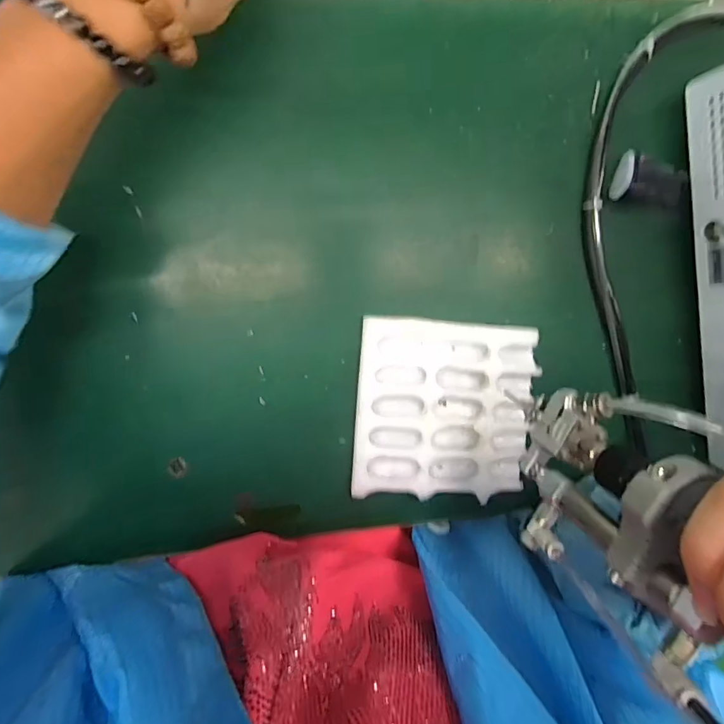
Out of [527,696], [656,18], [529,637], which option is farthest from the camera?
[656,18]

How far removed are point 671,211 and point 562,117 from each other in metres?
0.113

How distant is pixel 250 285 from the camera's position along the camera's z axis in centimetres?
32.1

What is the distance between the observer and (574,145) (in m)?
0.319

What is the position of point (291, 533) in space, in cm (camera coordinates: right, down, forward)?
(-5.1, 12.5, 36.0)

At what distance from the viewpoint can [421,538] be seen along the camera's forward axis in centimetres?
37.2

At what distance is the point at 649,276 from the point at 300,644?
363 mm

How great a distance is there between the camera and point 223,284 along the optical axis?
0.322 meters

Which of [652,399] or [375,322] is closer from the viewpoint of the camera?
[375,322]

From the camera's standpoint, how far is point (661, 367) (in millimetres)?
370

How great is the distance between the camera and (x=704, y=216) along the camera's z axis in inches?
12.47

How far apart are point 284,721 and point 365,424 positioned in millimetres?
164

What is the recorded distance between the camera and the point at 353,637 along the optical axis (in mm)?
305

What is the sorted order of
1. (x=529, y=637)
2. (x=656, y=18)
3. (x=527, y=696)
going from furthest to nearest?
(x=656, y=18) → (x=529, y=637) → (x=527, y=696)

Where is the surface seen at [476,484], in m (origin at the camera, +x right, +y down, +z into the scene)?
(0.088, 0.090, 0.353)

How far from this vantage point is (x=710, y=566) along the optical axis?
0.142 meters

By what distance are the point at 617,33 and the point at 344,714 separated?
46.8 cm

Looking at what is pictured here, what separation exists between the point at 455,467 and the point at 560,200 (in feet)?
0.734

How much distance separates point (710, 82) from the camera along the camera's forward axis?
0.939 ft

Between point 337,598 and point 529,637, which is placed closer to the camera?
point 529,637

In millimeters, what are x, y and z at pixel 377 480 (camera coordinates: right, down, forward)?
(13, 84, 344)

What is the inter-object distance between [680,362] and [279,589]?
1.131 ft

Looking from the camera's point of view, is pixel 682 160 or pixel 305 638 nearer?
pixel 305 638
